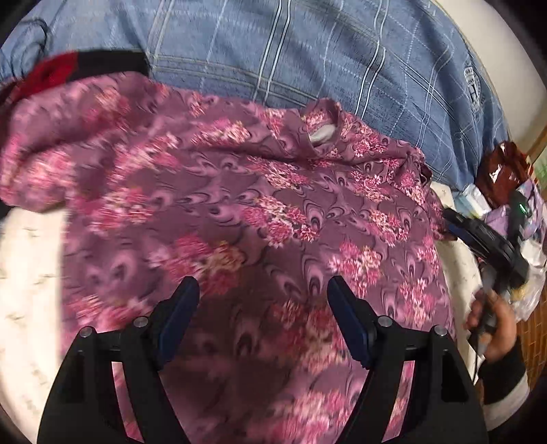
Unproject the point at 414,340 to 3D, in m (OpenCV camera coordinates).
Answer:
(0.063, 0.049, 0.064)

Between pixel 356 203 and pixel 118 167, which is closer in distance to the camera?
pixel 118 167

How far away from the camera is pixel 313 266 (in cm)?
17.2

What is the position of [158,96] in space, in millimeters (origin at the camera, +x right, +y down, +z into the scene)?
(-132, -157, 197)

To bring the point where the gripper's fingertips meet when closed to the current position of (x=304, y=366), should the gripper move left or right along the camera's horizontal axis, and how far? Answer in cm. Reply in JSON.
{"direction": "right", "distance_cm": 2.7}

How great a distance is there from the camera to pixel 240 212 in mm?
173

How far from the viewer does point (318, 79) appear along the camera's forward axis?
0.792 feet

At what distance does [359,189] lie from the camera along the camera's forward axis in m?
0.249

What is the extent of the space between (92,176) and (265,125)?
19.2 cm

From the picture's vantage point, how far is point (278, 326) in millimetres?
138

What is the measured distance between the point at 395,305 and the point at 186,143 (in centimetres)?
27.4

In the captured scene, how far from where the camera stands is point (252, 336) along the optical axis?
129mm

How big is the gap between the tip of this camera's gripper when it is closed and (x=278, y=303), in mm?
29

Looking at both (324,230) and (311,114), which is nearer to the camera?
(324,230)

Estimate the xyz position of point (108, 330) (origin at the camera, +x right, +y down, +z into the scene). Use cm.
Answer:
(-10.0, 6.6, 9.3)

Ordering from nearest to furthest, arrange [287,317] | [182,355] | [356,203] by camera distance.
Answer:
[182,355] < [287,317] < [356,203]

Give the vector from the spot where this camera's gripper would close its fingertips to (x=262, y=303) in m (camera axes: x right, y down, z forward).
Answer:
(-0.003, 0.020, 0.013)

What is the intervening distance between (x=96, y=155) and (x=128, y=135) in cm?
4.5

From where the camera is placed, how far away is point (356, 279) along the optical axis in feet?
0.590

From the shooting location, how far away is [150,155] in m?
0.178

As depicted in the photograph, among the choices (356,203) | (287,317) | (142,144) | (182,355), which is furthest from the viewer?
(356,203)

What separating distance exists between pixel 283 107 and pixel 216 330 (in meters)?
0.281

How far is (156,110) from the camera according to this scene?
0.663ft

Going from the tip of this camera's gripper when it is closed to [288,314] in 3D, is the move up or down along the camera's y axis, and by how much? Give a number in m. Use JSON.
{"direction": "down", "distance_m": 0.030}

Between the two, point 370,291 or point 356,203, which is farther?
point 356,203

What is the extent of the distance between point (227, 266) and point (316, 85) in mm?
269

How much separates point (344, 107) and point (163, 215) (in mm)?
290
